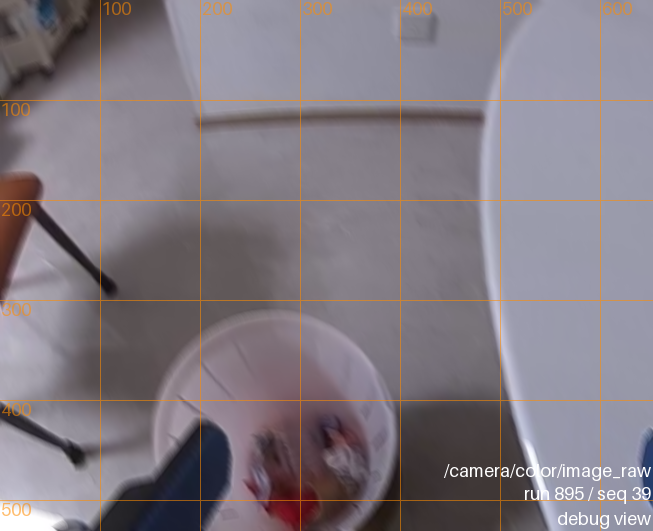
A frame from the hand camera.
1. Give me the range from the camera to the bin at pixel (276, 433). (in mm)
729 mm.
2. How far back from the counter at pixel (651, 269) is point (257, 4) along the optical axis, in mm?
873 mm.
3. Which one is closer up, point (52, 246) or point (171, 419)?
Point (171, 419).
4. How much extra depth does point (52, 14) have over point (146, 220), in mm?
415 mm.
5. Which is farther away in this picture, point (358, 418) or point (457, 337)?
Point (457, 337).
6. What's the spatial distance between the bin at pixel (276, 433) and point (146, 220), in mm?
853 mm.
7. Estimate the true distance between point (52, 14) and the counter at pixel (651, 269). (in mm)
2337 mm.
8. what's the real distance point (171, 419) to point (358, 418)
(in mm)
246 mm.
